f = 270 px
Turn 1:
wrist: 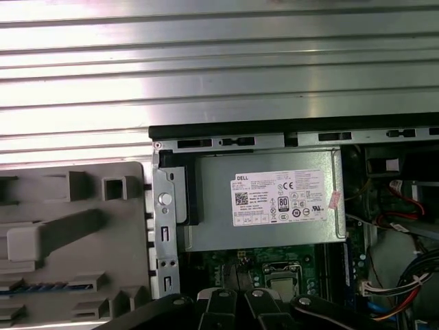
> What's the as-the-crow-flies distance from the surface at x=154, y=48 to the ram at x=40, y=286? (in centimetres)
35.6 cm.
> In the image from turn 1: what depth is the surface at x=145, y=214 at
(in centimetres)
37.6 cm.
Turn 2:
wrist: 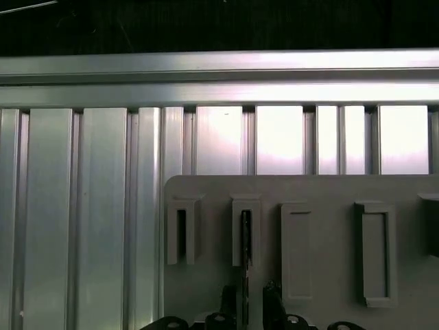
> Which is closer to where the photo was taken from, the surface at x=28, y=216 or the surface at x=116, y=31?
The surface at x=28, y=216.
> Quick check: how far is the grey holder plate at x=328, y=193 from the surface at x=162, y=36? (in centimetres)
95.4 cm.
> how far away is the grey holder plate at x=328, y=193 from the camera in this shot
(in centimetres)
16.7 cm.
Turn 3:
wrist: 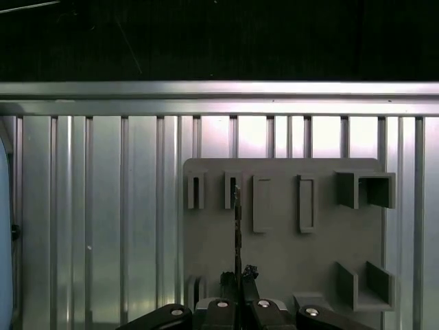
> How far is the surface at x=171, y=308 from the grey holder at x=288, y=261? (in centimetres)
20.0 cm.
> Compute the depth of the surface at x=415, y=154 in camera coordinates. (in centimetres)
28.7 cm.
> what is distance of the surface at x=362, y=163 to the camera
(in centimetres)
28.2 cm.
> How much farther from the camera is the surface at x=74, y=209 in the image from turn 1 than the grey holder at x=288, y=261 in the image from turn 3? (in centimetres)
8.4 cm.
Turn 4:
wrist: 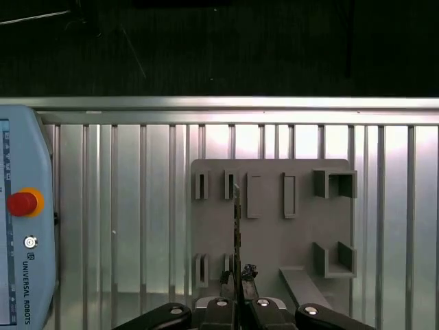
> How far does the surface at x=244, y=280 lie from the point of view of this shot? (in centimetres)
14.5 cm.
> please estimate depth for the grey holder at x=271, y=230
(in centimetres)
35.3 cm.
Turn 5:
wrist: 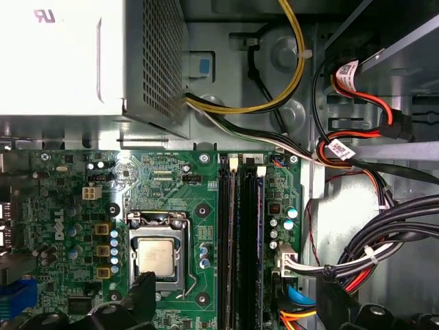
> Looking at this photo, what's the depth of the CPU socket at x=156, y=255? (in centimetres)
22.1 cm.
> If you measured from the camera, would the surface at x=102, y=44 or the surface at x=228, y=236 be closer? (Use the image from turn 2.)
The surface at x=228, y=236.
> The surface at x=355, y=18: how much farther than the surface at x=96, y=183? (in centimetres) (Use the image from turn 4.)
74.6 cm.
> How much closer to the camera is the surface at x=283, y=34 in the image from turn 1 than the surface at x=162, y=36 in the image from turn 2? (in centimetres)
56.1 cm.
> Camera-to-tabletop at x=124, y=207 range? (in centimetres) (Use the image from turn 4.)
36.4 cm.
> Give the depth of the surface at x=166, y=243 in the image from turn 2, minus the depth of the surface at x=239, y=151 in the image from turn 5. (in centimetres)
-5.3 cm.
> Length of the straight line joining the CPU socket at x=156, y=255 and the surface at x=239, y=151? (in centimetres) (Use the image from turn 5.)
10.8 cm.
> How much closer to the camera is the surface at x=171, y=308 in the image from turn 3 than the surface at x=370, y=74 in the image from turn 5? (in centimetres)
5.4 cm.
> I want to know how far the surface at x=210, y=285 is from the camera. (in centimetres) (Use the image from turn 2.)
17.0 cm.
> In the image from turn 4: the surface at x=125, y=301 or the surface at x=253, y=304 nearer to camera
The surface at x=253, y=304.
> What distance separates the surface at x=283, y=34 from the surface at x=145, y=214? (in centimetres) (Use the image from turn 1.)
32.1 cm.
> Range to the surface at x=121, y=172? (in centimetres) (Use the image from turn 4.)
36.3 cm.
